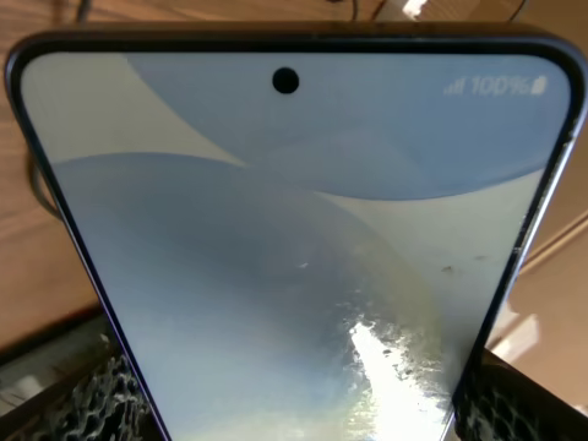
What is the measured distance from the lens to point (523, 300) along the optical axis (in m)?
0.859

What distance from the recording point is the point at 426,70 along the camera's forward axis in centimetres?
5.0

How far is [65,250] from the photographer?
1.191 feet

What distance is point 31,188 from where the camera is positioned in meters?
0.280

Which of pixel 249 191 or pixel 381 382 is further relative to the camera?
pixel 381 382

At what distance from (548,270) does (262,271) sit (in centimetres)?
92.5

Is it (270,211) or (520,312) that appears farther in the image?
(520,312)

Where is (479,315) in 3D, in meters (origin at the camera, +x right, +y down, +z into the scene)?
(0.034, 0.017, 0.072)

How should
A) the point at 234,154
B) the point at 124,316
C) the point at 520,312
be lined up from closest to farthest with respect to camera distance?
the point at 234,154 < the point at 124,316 < the point at 520,312

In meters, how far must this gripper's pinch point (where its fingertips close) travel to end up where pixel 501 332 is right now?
0.967

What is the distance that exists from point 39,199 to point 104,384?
0.876 ft

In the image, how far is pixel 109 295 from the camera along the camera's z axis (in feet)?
0.250

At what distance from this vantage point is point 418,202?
6.0 centimetres

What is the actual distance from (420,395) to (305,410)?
0.087 feet

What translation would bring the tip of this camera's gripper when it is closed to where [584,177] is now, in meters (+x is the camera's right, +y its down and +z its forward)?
(0.555, -0.117, 0.644)

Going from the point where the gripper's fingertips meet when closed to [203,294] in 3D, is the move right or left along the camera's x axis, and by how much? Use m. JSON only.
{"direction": "left", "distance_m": 0.018}

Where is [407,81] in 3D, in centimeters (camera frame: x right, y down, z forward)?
(1.5, -1.8, 5.1)

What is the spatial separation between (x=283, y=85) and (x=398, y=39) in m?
0.015

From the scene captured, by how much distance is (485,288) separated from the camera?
0.223 ft

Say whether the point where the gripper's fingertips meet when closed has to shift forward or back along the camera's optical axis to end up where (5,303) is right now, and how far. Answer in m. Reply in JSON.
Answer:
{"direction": "forward", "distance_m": 0.259}

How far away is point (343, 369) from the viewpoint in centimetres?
8.2

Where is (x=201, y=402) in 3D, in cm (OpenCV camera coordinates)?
(-2.2, 4.3, 9.4)

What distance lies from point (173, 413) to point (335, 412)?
40 millimetres

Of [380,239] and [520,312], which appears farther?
[520,312]

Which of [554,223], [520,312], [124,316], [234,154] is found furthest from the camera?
[520,312]

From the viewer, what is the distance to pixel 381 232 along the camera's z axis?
64 mm

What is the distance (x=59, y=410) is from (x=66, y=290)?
408 mm
